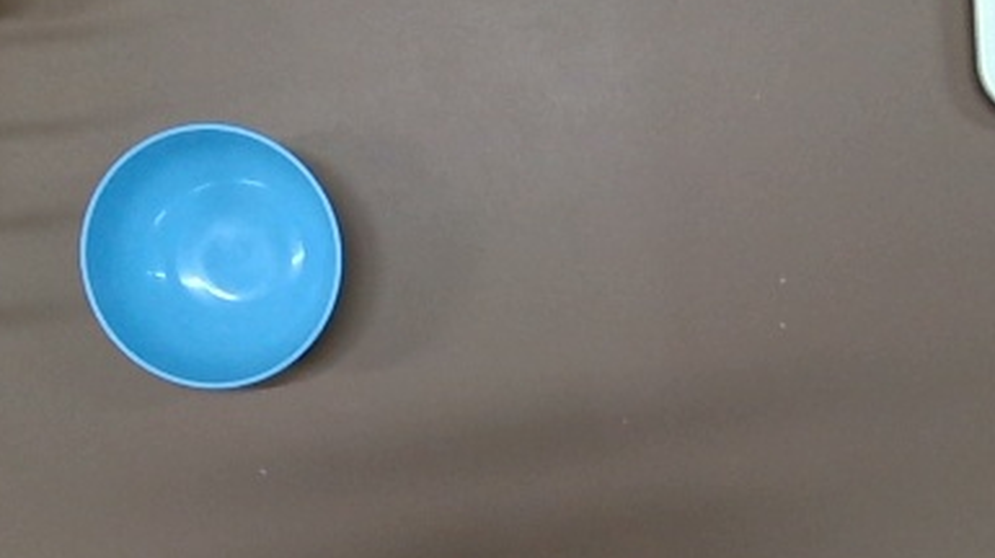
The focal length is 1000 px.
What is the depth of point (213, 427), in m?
0.571
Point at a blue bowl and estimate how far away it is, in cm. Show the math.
Pixel: (210, 236)
Edges: (210, 125), (210, 386)
Apparent size = 386 - 125 = 261 px
Actual size ≈ 13.7 cm
Depth = focal length × actual size / apparent size = 1000 × 13.7 / 261 = 52.5 cm
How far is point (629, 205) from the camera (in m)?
0.552
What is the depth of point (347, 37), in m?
0.550
